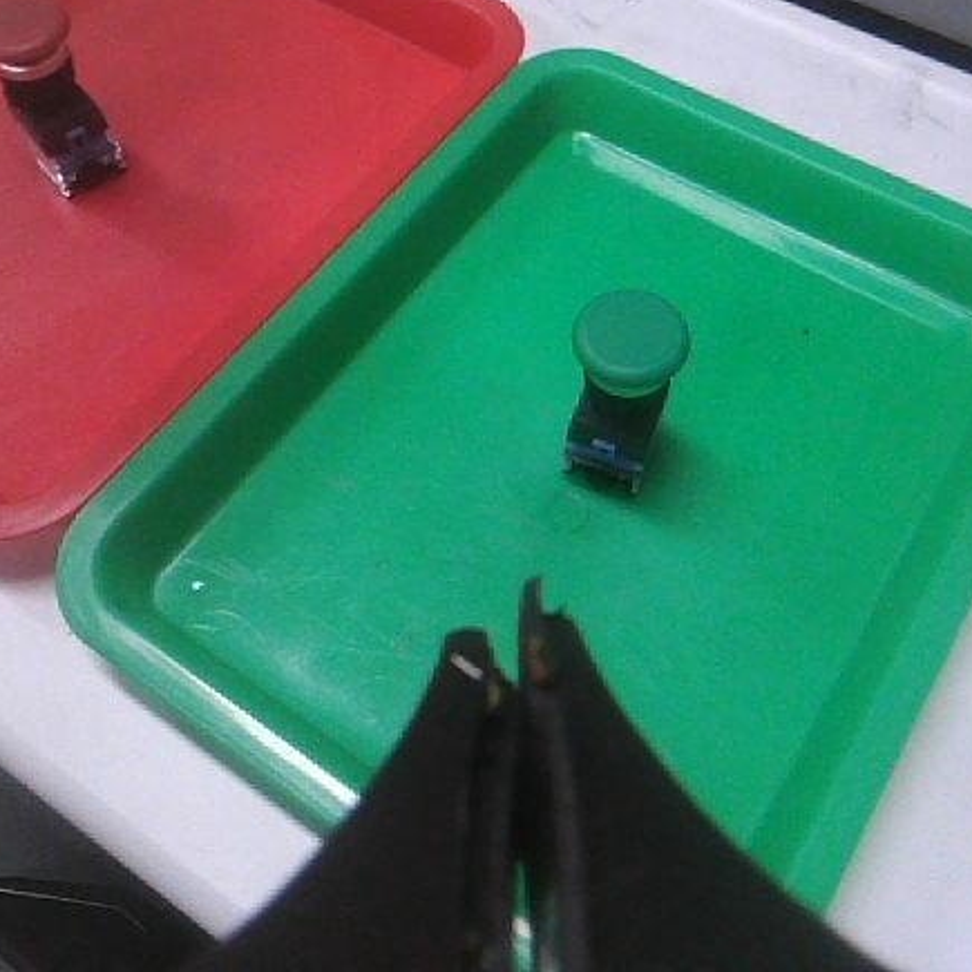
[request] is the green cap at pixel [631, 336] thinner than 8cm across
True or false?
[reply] True
